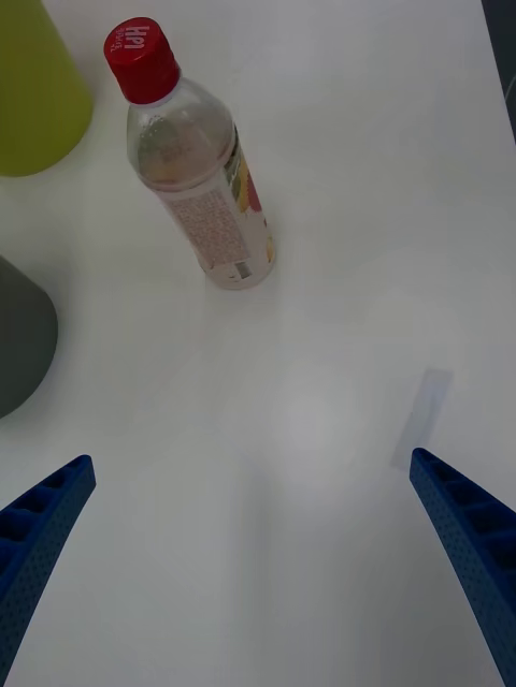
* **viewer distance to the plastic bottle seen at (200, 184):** 24.7 cm
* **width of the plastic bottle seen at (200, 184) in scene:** 6.5 cm
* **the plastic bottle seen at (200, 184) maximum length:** 19.9 cm
